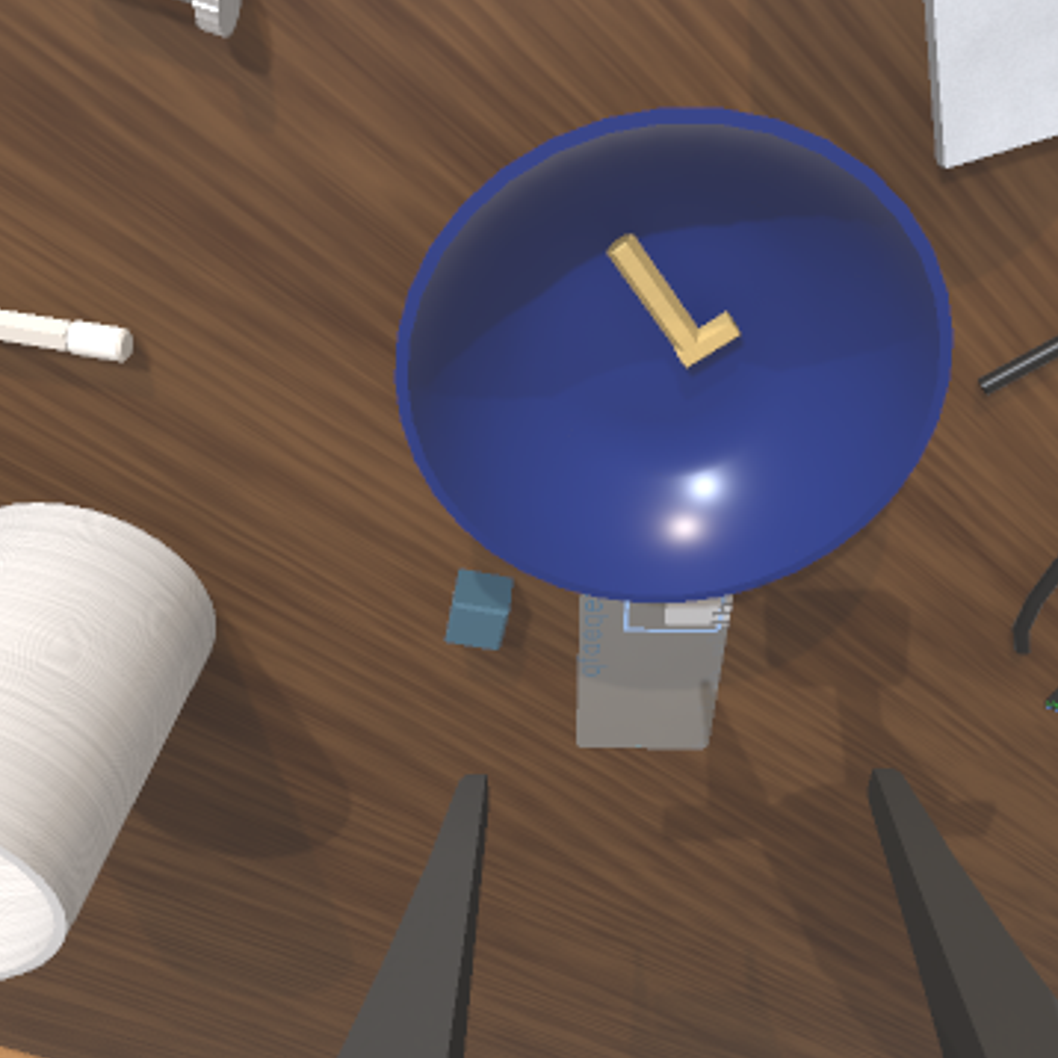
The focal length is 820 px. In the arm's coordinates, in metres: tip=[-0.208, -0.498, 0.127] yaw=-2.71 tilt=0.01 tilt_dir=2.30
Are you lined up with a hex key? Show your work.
Hex key: pixel (669, 305)
Spot straight below the gripper: (625, 300)
Offset right in the picture: about 0.011 m
Offset up in the picture: about 0.002 m
Picture right, in the arm's axes = (cos(yaw), sin(yaw)) = (cos(-2.71), sin(-2.71)) = (-0.908, -0.418)
Picture up, in the arm's axes = (-sin(yaw), cos(yaw)) = (0.418, -0.908)
Move = offset right * picture right + offset up * picture up = 0.011 * (-0.908, -0.418) + 0.002 * (0.418, -0.908) = (-0.009, -0.006) m
New position = tip + move = (-0.208, -0.498) + (-0.009, -0.006) = (-0.217, -0.504) m
Length of the move = sqrt((-0.009)^2 + (-0.006)^2) = 0.011 m
Lined up (within 0.02 m)? 0.011 < 0.02, so yes
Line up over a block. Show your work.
Block: pixel (480, 610)
Spot straight below the gripper: (625, 300)
Offset right in the picture: about -0.047 m
Offset up in the picture: about -0.100 m
Picture right, in the arm's axes = (cos(yaw), sin(yaw)) = (cos(-2.71), sin(-2.71)) = (-0.908, -0.418)
Picture up, in the arm's axes = (-sin(yaw), cos(yaw)) = (0.418, -0.908)
Move = offset right * picture right + offset up * picture up = -0.047 * (-0.908, -0.418) + (-0.100) * (0.418, -0.908) = (0.001, 0.110) m
New position = tip + move = (-0.208, -0.498) + (0.001, 0.110) = (-0.207, -0.388) m
Length of the move = sqrt(0.001^2 + 0.110^2) = 0.110 m
Already lined up (within 0.02 m)? 0.110 >= 0.02, so no
